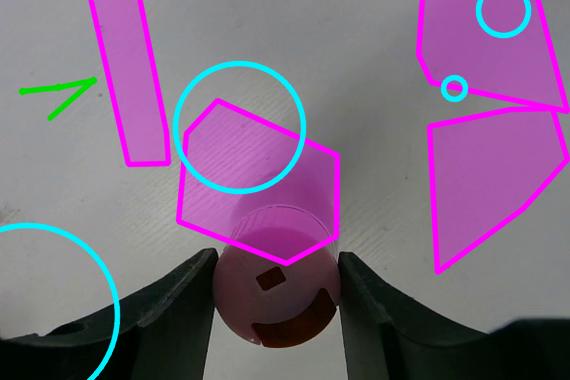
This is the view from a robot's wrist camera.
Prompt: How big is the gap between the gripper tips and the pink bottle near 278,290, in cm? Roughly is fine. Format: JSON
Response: {"result_cm": 2}

